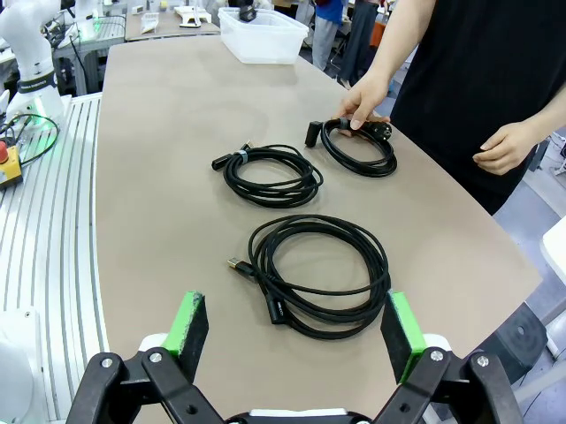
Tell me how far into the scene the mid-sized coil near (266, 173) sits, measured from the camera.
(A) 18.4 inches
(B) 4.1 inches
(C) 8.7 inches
A

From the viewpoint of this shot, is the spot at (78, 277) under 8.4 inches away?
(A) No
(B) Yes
A

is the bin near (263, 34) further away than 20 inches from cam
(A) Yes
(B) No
A

